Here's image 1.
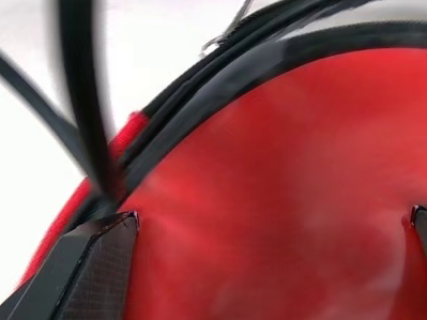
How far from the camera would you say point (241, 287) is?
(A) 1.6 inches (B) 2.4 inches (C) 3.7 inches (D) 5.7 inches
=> (C) 3.7 inches
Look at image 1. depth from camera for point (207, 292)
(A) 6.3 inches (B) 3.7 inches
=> (B) 3.7 inches
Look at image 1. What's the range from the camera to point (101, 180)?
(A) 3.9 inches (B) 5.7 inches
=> (A) 3.9 inches
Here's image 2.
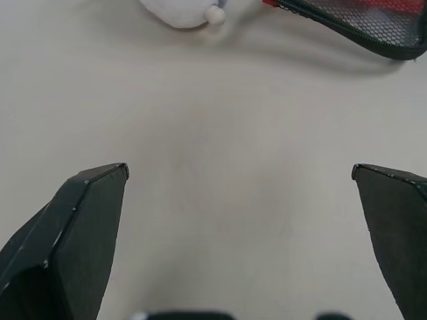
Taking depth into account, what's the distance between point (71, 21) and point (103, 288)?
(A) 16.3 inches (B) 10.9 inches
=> (B) 10.9 inches
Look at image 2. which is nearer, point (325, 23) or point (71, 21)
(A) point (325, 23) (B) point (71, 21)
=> (A) point (325, 23)
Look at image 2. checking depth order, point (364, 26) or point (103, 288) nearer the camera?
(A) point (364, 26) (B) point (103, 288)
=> (B) point (103, 288)
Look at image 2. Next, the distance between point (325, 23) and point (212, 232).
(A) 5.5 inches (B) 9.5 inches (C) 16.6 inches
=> (A) 5.5 inches
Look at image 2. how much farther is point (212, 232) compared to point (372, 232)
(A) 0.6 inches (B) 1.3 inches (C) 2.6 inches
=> (C) 2.6 inches
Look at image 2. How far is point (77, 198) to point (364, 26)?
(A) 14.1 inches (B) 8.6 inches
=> (B) 8.6 inches
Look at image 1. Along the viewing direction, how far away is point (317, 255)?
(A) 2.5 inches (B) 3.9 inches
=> (B) 3.9 inches
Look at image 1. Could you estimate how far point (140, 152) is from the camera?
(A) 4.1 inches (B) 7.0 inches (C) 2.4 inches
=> (A) 4.1 inches
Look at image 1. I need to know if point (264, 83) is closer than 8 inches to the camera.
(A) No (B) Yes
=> (B) Yes
